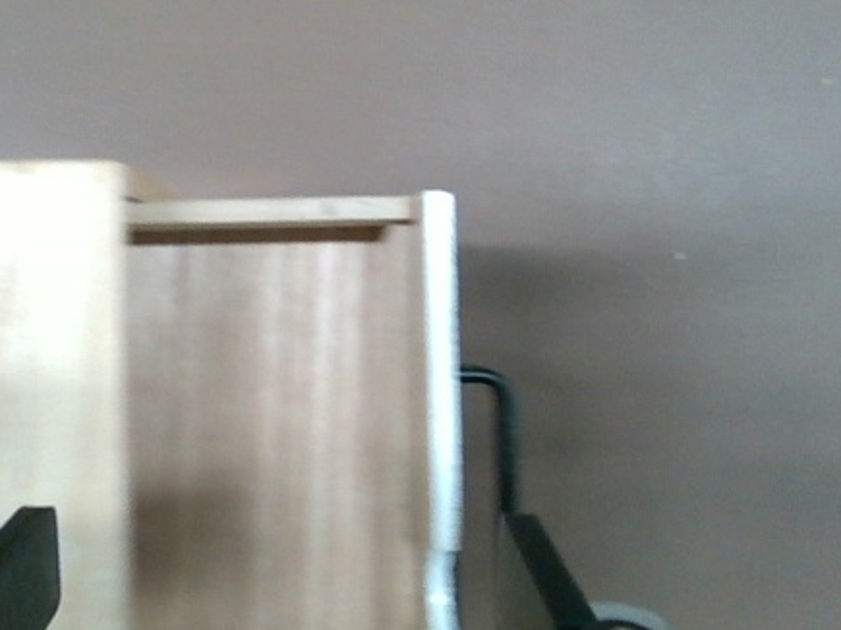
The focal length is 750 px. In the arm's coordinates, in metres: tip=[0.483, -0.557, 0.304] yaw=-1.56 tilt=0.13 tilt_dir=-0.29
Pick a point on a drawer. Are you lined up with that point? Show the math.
Drawer: pixel (283, 457)
Spot straight below the gripper: (291, 421)
Error right in the picture: about -0.004 m
Error up in the picture: about -0.017 m
Picture right, in the arm's axes = (cos(yaw), sin(yaw)) = (cos(-1.56), sin(-1.56)) = (0.011, -1.000)
Picture up, in the arm's axes = (-sin(yaw), cos(yaw)) = (1.000, 0.011)
Move = error right * picture right + error up * picture up = -0.004 * (0.011, -1.000) + (-0.017) * (1.000, 0.011) = (-0.017, 0.004) m
Goal = tip + move = (0.483, -0.557) + (-0.017, 0.004) = (0.466, -0.553) m
Length of the move = sqrt((-0.017)^2 + 0.004^2) = 0.017 m
Lined up (within 0.02 m)? 0.017 < 0.02, so yes
